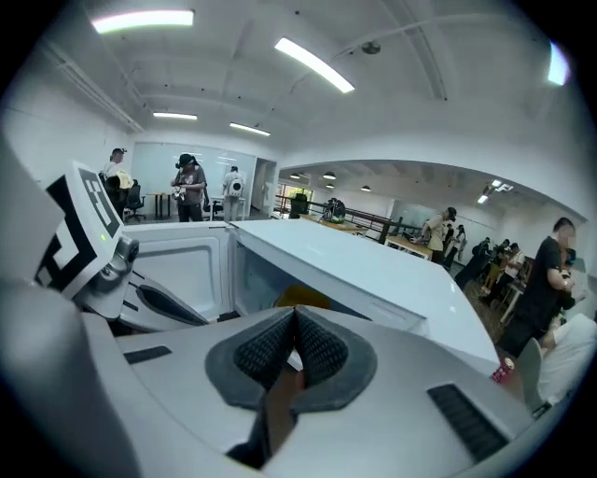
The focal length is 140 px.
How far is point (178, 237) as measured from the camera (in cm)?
19.7

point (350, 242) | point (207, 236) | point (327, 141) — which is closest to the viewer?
point (207, 236)

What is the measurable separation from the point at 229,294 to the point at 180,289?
11.4cm

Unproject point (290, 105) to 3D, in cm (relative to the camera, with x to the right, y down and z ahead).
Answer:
(-17.0, -340.4, 289.1)

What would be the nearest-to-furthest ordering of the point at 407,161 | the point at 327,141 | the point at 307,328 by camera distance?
the point at 307,328, the point at 407,161, the point at 327,141

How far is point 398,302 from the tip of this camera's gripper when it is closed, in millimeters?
109

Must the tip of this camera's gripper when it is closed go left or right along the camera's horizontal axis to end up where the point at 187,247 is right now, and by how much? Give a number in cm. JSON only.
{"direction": "left", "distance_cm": 19.0}

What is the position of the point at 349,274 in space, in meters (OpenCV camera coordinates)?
(0.061, 0.045, 0.155)

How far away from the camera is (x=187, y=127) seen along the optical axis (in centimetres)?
290.1

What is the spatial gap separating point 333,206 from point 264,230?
83.14 inches

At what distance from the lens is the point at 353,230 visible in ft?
6.841

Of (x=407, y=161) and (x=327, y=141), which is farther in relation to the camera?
(x=327, y=141)

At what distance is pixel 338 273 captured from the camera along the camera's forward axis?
157 millimetres

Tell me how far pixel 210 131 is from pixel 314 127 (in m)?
3.217

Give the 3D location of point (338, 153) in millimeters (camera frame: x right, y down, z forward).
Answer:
(968, -1953, 2973)

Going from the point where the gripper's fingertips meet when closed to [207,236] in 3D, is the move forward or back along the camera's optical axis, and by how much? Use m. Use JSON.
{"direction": "forward", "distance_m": 0.128}

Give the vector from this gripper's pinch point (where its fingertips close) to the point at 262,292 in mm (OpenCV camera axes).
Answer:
(-92, 108, 273)

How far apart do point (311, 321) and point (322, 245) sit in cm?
16.6

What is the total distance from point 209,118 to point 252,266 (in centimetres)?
537.9

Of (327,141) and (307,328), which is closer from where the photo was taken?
(307,328)

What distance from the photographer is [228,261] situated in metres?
0.281

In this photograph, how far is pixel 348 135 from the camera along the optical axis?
2.674m

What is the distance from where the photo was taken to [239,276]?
1.011 ft

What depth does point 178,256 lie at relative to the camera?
0.690ft

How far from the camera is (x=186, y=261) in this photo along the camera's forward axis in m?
0.223

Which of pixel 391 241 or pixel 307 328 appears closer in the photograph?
pixel 307 328

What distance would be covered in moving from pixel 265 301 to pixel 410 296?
332mm
